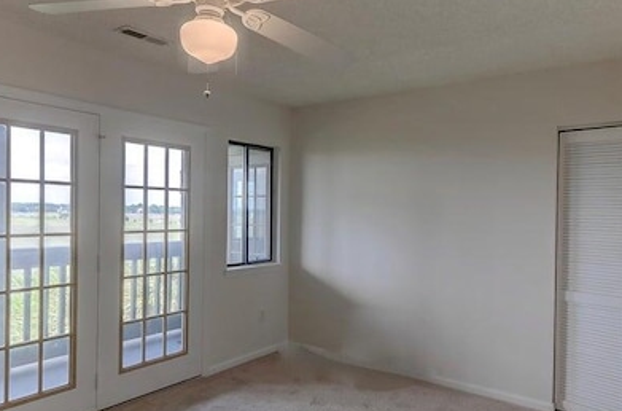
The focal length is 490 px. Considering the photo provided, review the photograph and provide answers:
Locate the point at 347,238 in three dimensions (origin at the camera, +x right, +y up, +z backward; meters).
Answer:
(0.34, -0.31, -4.62)

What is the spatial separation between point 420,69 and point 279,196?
6.36ft

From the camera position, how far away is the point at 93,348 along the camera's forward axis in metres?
3.31

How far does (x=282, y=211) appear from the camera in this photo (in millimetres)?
4968

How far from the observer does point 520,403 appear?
3631mm

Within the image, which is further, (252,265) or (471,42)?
(252,265)

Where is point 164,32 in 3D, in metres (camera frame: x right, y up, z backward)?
(-0.89, 1.04, -3.01)

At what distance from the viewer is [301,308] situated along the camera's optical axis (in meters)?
4.95

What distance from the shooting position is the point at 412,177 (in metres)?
4.24

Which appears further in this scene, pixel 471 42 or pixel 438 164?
pixel 438 164

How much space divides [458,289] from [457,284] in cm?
4

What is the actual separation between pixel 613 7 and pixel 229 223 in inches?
128

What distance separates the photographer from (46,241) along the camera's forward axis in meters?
3.07

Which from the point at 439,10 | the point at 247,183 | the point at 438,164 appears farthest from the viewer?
the point at 247,183

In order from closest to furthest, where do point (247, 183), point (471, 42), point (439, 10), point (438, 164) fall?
point (439, 10)
point (471, 42)
point (438, 164)
point (247, 183)

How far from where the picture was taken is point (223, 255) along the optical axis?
4304 mm

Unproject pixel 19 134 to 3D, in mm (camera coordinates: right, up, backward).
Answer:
(-1733, 418, -2939)

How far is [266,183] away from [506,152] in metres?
2.28

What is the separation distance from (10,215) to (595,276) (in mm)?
3786

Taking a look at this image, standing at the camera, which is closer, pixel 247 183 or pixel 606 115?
pixel 606 115

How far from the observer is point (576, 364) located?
347cm

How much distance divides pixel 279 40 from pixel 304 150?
290 centimetres

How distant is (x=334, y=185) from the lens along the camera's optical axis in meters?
4.72
